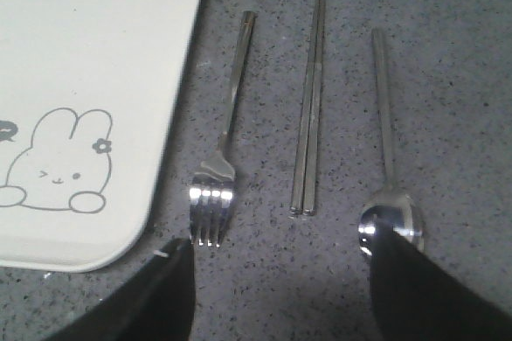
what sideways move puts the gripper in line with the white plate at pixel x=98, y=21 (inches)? That's 5.5 in left.
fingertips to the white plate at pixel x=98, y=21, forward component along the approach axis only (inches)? It's 9.5 in.
